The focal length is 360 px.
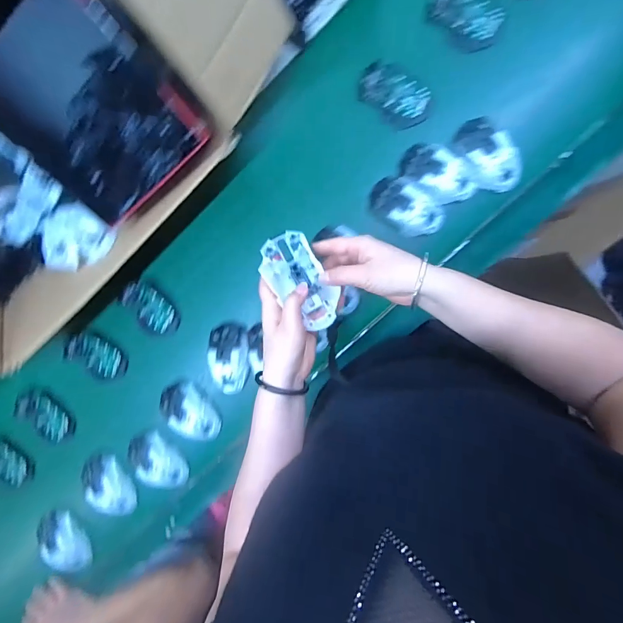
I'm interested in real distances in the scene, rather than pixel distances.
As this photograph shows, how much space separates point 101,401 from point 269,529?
71.8 cm

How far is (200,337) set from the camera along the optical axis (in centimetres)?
60.6

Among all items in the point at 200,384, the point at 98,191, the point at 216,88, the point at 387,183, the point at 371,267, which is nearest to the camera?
the point at 371,267

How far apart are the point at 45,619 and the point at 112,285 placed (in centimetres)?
61.7

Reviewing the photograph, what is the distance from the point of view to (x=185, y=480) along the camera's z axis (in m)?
0.64

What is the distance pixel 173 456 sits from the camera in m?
0.64

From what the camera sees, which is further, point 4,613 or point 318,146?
point 4,613

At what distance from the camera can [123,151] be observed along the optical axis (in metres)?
0.47

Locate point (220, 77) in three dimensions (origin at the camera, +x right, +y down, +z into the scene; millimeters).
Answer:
(-110, -282, 429)

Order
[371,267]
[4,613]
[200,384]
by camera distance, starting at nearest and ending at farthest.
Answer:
[371,267], [200,384], [4,613]

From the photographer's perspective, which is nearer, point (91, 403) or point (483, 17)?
point (483, 17)

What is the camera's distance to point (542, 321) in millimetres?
321

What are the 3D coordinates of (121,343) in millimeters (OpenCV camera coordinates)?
(-345, 59, 646)

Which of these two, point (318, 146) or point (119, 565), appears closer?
point (318, 146)

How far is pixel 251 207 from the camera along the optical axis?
58.7cm

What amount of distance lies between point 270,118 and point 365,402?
1.546 feet

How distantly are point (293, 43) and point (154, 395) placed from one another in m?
0.64

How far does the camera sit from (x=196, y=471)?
2.128ft

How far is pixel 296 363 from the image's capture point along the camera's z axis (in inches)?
15.10

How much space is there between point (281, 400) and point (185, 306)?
31.9 cm

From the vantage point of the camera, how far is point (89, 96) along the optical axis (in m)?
0.46

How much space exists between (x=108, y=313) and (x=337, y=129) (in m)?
0.50

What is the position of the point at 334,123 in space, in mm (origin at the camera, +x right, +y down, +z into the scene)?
(37, -301, 569)
